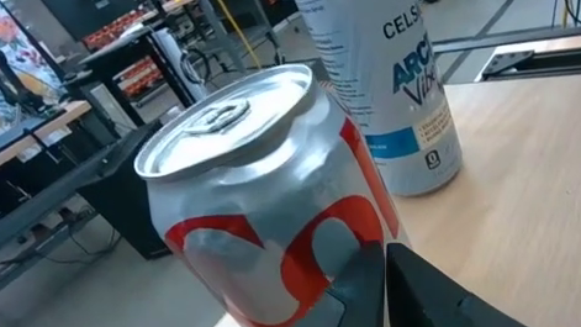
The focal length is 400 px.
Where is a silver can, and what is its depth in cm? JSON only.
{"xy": [271, 204], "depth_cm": 9.5}
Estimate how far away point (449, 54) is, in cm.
276.2
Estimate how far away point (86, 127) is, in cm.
240.1
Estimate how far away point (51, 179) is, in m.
2.345
